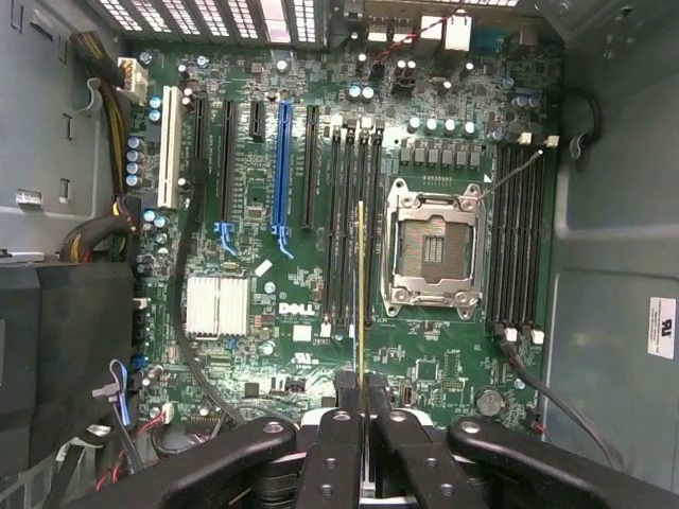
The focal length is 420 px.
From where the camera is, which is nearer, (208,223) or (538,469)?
(538,469)

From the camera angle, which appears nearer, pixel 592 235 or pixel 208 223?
pixel 592 235

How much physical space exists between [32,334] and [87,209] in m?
0.109

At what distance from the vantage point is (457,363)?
0.320 m

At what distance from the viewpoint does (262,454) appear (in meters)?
0.092

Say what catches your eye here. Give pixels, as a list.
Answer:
- ram (361, 275)

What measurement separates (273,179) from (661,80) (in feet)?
0.799

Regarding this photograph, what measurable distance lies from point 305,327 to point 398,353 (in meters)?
0.074

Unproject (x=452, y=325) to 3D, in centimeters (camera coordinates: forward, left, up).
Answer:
(31.9, -8.7, -5.0)

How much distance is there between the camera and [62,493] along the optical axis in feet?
0.841

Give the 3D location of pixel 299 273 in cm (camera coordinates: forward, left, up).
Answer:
(31.4, 2.9, -1.0)

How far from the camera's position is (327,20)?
27.5cm

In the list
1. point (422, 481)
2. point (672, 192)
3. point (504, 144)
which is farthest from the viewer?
point (504, 144)

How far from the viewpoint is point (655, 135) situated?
0.749ft

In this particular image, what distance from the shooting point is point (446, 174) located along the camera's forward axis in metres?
0.315

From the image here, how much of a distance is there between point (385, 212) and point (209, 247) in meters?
0.134

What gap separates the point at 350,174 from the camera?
31.1cm

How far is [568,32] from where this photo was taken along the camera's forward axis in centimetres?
26.2
